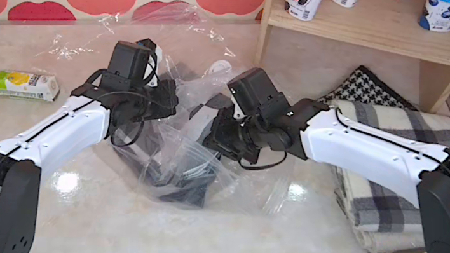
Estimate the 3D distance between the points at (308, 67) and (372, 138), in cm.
58.7
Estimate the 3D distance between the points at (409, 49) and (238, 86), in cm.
39.5
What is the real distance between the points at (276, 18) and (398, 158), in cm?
47.1
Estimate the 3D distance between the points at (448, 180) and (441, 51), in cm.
50.0
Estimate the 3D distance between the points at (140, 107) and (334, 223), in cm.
44.5
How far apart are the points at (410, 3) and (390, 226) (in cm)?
46.4
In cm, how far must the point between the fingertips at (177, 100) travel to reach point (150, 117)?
10.3
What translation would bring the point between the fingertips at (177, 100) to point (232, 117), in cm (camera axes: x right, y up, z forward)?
9.8, -2.3, -10.6
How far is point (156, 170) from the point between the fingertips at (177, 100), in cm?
15.2
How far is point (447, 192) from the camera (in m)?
0.470
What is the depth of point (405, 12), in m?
0.964
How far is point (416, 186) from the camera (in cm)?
48.3
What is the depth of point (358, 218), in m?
0.801
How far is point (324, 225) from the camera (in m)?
0.900
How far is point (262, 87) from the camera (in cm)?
71.8
